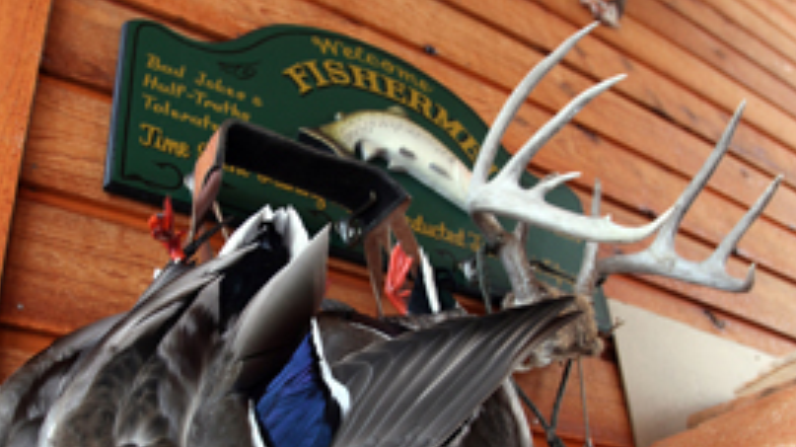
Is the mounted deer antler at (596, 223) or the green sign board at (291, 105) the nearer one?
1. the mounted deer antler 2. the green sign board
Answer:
1
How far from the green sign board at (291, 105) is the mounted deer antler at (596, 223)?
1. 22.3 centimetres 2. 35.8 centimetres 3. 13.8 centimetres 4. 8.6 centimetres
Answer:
2
